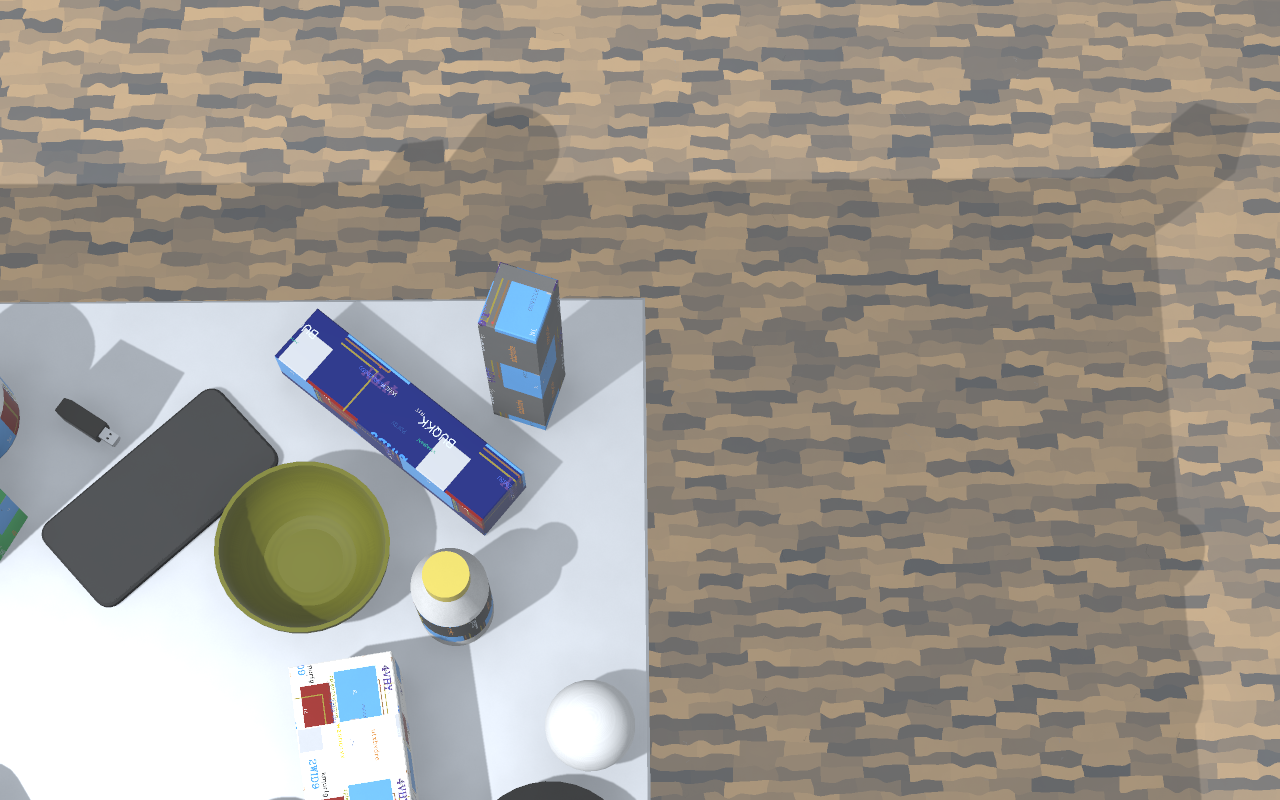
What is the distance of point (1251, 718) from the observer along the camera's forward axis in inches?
95.78

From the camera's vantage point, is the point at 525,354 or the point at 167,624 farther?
the point at 167,624

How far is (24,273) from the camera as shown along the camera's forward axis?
2571 millimetres

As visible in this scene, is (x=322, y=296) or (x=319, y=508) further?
(x=322, y=296)

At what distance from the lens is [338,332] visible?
1566 millimetres

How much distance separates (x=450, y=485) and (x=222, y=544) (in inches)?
6.11

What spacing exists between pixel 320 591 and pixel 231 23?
1.275m

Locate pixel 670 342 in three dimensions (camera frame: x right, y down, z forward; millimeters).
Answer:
(34, -64, 2553)

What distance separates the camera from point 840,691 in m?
2.438

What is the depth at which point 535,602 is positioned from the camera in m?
1.553

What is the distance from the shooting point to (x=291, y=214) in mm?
2595

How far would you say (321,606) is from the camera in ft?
5.066

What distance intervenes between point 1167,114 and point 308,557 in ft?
4.692

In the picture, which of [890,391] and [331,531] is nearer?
[331,531]

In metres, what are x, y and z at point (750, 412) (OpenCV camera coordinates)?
(0.121, 0.014, 2.529)

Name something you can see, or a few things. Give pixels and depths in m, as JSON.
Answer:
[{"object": "ball", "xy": [590, 725], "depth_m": 1.470}, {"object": "bottle", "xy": [452, 596], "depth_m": 1.447}]

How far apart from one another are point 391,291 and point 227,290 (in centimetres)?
18.3

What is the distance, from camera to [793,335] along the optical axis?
100.64 inches
